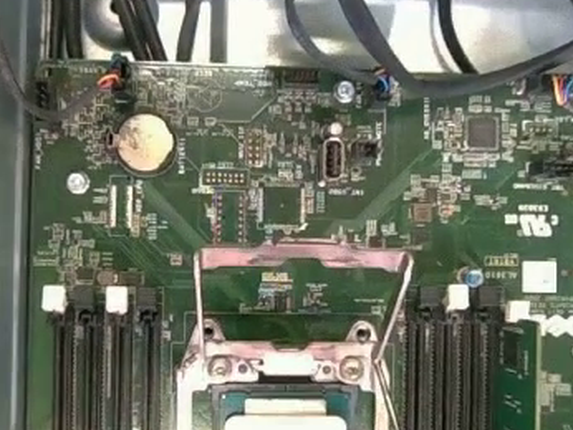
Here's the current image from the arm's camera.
1. Quick one: depth of the spot at pixel x=491, y=95 in inches? Roughly is fine.
10 in
2. Is distance camera to the spot at pixel x=186, y=392 smaller than 16 in? Yes or no?
Yes
3. is the spot at pixel x=429, y=288 further away than 20 in from cam
Yes or no?
No
4. Quick one: depth of the spot at pixel x=317, y=66 in inches? Roughly is fine.
10 in
5. Tell me the distance from the viewpoint to the spot at pixel x=426, y=9. Give it in inches. Roughly is fine.
10 in
6. Depth reading at the spot at pixel x=421, y=68 in inches? Roughly is fine.
10 in
7. Say whether the spot at pixel x=519, y=195 is located less than 19 in from the camera that shot this. Yes or no?
Yes
